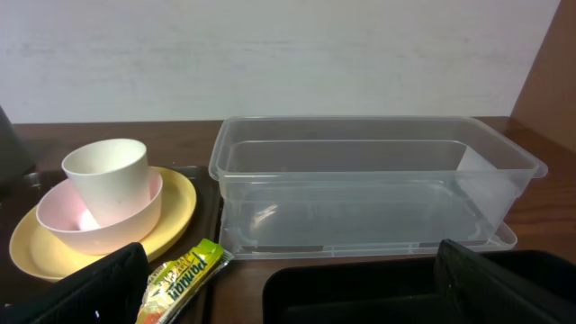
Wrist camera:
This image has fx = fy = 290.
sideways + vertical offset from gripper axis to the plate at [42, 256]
The gripper should go 24.2 cm left and 13.6 cm down.
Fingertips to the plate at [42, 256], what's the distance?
31.5 cm.
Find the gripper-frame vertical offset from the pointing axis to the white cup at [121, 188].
Shift 7.5 cm down.
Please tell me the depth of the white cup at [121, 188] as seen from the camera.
Depth: 29.1 cm.
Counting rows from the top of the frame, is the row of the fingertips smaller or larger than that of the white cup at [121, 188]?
The row number is larger for the fingertips.
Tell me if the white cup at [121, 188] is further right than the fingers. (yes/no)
no
